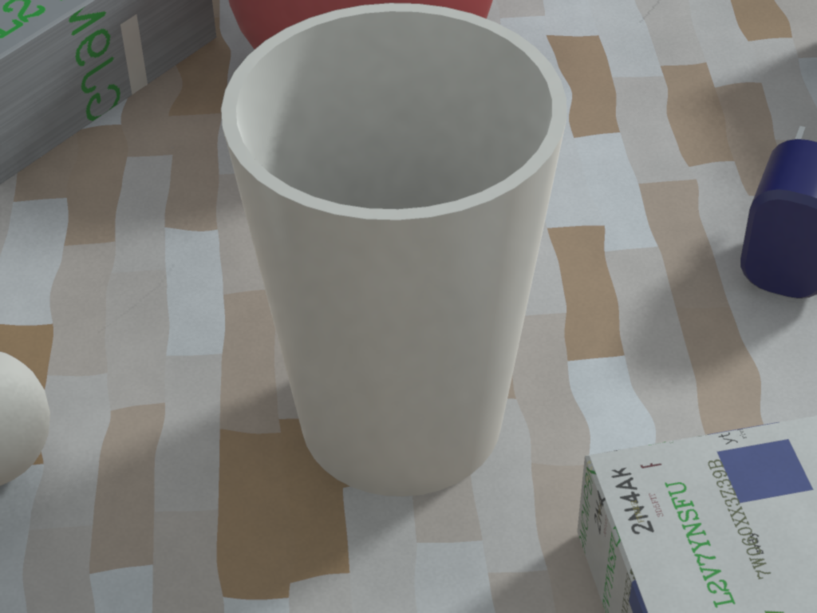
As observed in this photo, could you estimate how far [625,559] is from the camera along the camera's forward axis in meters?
0.340

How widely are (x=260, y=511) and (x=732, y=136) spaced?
0.188 meters

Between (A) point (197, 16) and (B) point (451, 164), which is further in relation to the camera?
(A) point (197, 16)

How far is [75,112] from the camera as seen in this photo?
18.91 inches

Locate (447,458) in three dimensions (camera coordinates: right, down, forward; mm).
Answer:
(9, 35, 381)

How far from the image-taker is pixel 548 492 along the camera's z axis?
38.9cm

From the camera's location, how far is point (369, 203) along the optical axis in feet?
1.281

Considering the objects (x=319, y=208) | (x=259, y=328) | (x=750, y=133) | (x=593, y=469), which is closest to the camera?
(x=319, y=208)

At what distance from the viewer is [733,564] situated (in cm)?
33.8

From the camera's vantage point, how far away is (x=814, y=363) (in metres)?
0.417

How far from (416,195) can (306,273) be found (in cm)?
6.5

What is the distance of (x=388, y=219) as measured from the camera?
1.023ft

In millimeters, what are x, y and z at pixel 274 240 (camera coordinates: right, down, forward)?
(-27, -13, 332)

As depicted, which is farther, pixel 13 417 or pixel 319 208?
pixel 13 417

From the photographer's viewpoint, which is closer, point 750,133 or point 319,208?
point 319,208

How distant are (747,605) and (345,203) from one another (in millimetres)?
132

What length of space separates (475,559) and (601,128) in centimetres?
16.1

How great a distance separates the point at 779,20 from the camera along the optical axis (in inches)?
20.53

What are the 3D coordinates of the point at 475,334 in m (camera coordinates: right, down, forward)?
(0.014, 0.006, 0.347)

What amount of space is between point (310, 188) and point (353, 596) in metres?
0.094

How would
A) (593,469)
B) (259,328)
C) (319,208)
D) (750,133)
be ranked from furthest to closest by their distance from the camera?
(750,133) → (259,328) → (593,469) → (319,208)

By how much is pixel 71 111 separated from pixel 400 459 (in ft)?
0.552

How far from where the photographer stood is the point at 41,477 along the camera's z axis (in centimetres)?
39.4
